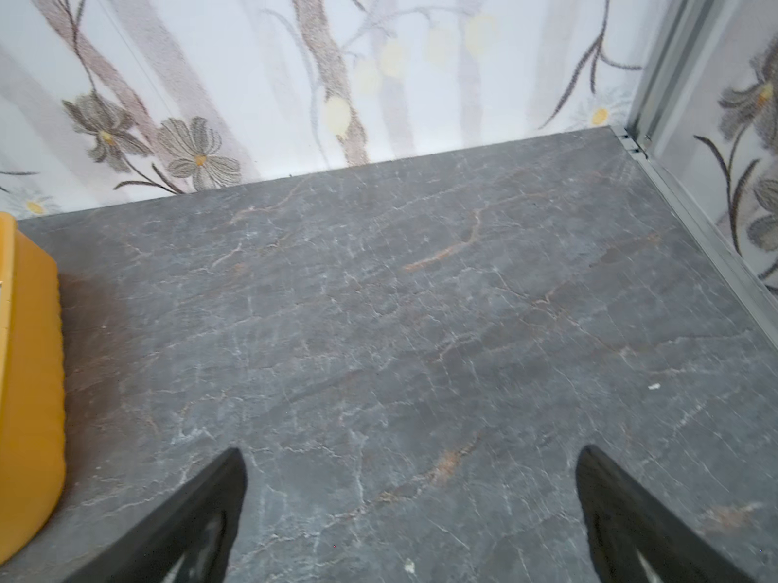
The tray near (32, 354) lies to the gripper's left.
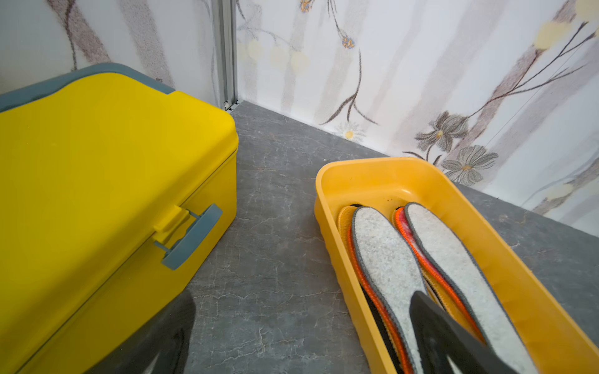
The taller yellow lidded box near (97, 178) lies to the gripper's left.
